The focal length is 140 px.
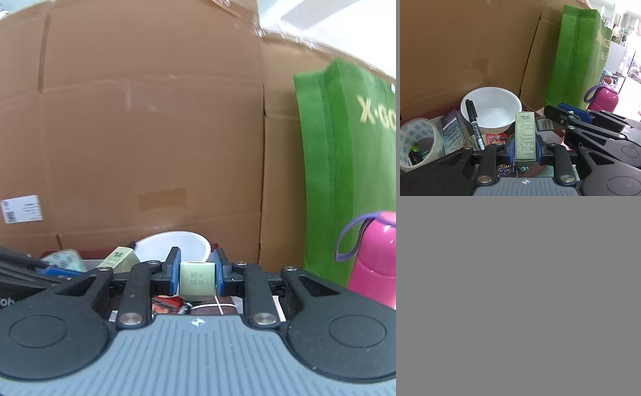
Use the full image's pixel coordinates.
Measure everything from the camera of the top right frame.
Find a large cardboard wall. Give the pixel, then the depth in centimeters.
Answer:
(461, 42), 20.5 centimeters

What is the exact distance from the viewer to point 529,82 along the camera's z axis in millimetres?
426

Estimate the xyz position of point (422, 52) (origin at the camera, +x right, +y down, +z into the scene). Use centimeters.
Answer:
(-14.3, -6.7, 16.1)

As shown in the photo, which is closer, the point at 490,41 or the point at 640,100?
the point at 490,41

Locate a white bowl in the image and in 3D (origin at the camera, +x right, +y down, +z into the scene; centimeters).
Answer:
(491, 106), at (-6.1, 1.8, 29.4)

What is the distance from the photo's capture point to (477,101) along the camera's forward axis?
27.2 centimetres

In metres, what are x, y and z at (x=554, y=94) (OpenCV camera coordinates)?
(0.099, -0.011, 0.399)

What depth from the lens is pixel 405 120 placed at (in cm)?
17.8

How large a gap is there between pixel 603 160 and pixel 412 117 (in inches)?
10.51

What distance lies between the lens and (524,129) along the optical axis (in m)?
0.128

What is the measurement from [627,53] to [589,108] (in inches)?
99.00

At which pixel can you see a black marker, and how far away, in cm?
(474, 123), 19.7 cm

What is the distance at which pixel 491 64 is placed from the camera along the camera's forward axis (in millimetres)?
285

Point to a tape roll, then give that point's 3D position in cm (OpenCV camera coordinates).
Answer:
(416, 144), at (-17.9, 7.7, 18.2)

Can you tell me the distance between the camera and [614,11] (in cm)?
102.7

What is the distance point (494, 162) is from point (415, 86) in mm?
191

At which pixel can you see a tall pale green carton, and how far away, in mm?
[524, 137], 123 mm

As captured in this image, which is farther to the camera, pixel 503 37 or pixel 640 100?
pixel 640 100

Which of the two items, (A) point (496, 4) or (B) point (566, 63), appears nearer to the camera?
(A) point (496, 4)

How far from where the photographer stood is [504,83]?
0.349 m

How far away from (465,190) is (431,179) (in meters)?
0.020

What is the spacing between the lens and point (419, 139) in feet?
0.607

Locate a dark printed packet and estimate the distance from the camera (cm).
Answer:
[452,131], 17.9 cm
